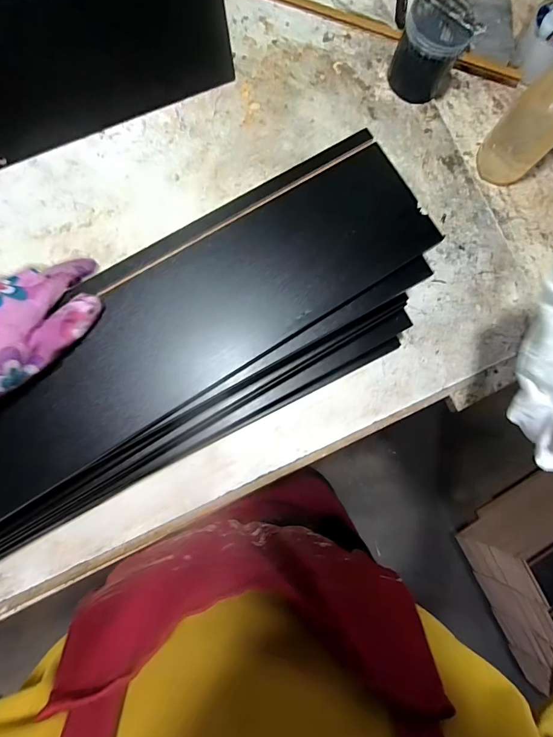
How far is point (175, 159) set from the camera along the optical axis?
482 millimetres

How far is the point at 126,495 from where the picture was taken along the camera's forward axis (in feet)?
1.323

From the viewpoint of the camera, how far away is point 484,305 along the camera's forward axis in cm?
48.9

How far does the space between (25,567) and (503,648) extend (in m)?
1.498

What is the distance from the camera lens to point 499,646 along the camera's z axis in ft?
3.868

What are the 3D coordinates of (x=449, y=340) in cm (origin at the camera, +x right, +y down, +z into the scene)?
(23.0, -3.4, 47.8)

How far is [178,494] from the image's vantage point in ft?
1.346

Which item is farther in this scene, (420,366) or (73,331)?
(420,366)

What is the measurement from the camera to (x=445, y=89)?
1.839ft

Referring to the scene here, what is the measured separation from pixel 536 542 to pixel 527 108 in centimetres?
98.7

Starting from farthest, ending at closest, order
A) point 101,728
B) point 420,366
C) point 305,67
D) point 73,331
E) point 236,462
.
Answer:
point 305,67 > point 420,366 > point 236,462 > point 73,331 > point 101,728

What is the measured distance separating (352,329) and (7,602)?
473 mm

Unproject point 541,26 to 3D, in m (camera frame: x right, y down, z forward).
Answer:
(0.384, -0.490, 0.541)

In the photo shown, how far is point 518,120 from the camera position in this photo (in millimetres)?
462

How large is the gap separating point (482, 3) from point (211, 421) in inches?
28.49

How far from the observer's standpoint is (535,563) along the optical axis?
0.846 metres

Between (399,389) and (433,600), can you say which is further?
(433,600)

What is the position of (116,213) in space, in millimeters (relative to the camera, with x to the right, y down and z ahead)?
(-197, -190, 462)

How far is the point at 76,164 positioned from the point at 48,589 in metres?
0.503

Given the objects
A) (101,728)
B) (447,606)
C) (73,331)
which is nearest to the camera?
(101,728)

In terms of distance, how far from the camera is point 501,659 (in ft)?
3.797

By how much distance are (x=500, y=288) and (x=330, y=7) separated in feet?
1.555
